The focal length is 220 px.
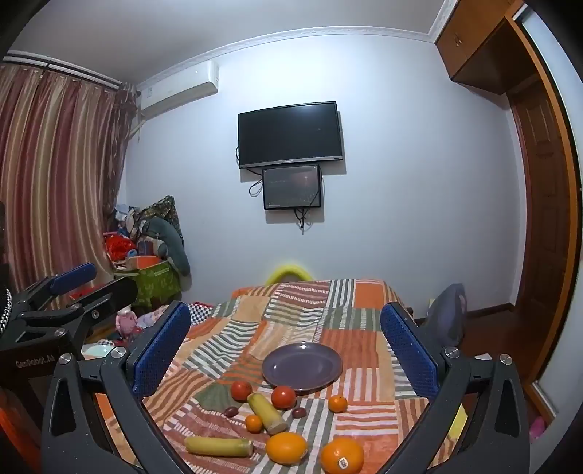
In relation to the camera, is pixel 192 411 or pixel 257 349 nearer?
pixel 192 411

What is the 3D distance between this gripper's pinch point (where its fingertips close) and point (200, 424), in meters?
0.380

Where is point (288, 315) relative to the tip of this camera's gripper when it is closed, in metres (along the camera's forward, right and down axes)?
(0.614, 0.011, 0.215)

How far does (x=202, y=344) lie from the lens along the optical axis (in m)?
0.574

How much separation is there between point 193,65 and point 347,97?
1.479 m

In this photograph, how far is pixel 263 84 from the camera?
1.463m

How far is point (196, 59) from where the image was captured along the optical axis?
1499 millimetres

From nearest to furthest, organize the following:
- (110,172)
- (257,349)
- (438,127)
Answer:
1. (257,349)
2. (438,127)
3. (110,172)

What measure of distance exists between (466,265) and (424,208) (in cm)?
60.9

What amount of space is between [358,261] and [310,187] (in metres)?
0.609

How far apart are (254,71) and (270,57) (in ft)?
0.624

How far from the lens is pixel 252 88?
58.45 inches

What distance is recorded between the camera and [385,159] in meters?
1.378

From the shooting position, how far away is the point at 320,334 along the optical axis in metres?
0.633

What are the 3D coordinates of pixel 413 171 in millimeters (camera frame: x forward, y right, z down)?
(1345, 908, -496)

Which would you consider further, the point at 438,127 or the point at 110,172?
the point at 110,172

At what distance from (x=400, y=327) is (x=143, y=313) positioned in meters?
1.791

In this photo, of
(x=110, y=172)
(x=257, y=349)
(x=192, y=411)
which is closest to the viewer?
(x=192, y=411)

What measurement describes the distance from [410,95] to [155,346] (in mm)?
1928

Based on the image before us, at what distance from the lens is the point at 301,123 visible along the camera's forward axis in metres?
1.391

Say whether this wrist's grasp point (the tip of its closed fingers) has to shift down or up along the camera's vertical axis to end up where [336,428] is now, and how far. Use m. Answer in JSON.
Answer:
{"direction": "down", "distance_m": 0.287}

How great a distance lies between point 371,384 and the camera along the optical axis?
0.387m

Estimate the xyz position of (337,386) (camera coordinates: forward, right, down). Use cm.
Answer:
(40.1, 11.2, 31.0)

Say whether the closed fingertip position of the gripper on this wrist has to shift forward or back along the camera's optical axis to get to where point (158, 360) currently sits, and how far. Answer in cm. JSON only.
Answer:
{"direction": "back", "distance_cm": 5.3}

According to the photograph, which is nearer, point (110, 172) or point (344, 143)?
point (344, 143)

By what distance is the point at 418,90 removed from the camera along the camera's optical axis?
121.7 centimetres

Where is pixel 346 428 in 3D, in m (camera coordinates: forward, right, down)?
(0.278, 0.107, 0.324)
